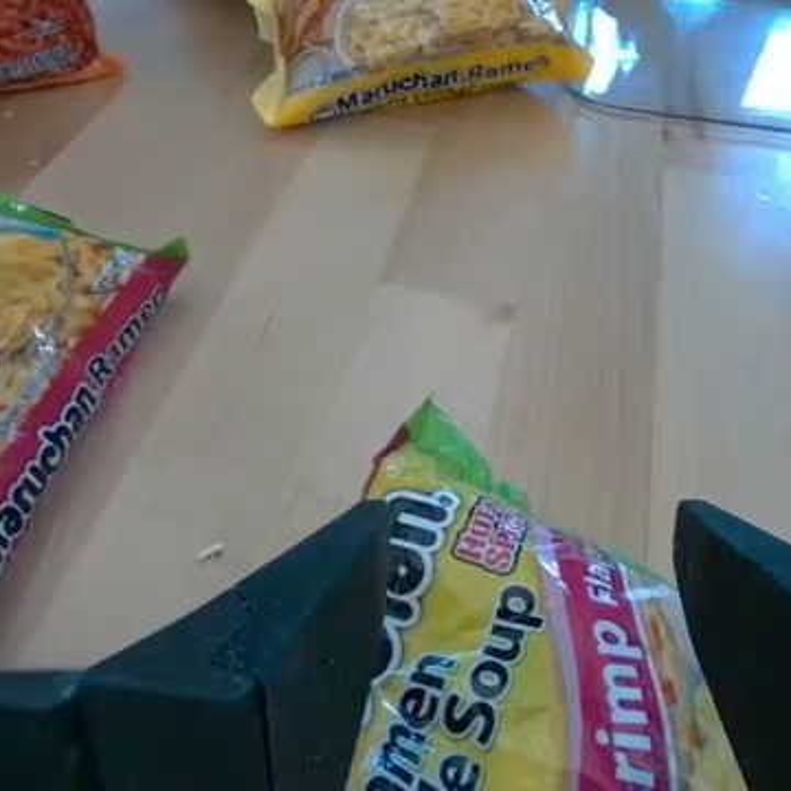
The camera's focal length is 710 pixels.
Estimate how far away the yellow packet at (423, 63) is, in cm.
29.8
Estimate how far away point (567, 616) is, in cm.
12.5
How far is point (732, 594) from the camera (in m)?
0.086
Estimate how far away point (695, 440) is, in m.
0.209
